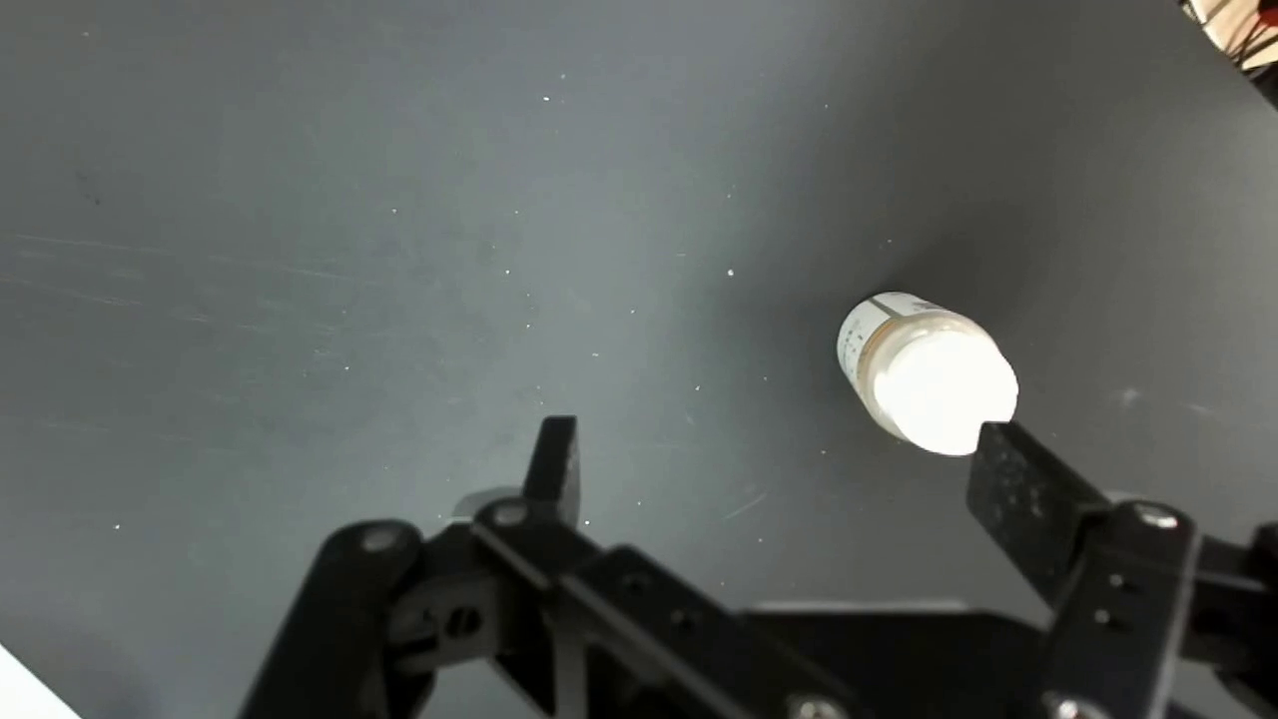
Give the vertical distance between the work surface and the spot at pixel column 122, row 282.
0.0 cm.

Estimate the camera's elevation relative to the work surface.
36.1 cm.

